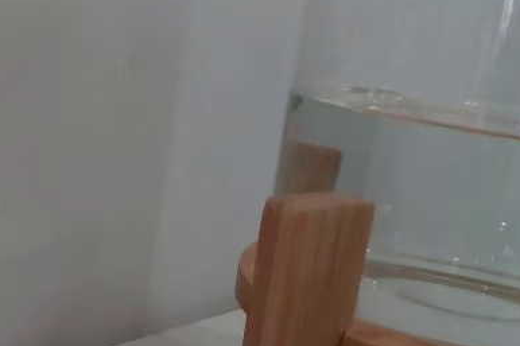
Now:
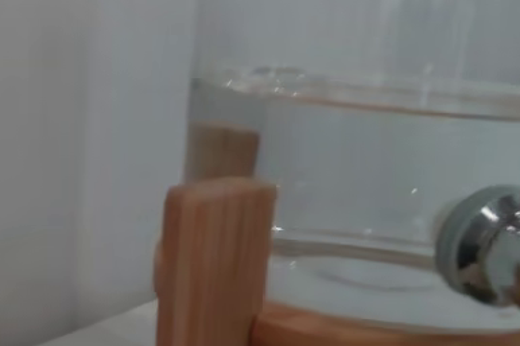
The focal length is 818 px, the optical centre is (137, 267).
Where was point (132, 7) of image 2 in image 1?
[225, 21]
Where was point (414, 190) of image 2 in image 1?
[517, 217]
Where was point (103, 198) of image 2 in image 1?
[180, 208]
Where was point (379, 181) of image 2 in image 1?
[481, 205]
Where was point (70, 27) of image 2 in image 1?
[163, 38]
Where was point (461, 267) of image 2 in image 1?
out of view
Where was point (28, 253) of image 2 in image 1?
[104, 257]
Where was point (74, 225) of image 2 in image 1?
[150, 233]
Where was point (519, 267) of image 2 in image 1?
out of view
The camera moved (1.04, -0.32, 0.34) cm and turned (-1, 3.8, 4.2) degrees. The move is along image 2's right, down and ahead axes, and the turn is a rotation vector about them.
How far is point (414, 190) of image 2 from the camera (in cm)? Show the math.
Match in image 1: (517, 217)
Lens distortion: small
Without the rotation = (517, 217) rotated by (1, -3.8, -4.2) degrees = (448, 179)
Shift in x = 448 − 414 = 34 px
Pixels from centre = 448 − 137 = 311 px
Depth = (focal length × move right − pixels from centre × move ahead) / shift = (818 × 1.04 − 311 × 0.34) / 34 = (850.72 − 105.74) / 34 = 744.98 / 34 = 21.9 cm
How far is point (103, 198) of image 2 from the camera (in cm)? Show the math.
Match in image 1: (180, 208)
Lens distortion: small
Without the rotation = (180, 208) rotated by (1, -3.8, -4.2) degrees = (121, 193)
Shift in x = 121 − 103 = 18 px
Pixels from centre = 121 − 137 = -16 px
Depth = (focal length × move right − pixels from centre × move ahead) / shift = (818 × 1.04 − (-16) × 0.34) / 18 = (850.72 − (-5.44)) / 18 = 856.16 / 18 = 47.6 cm
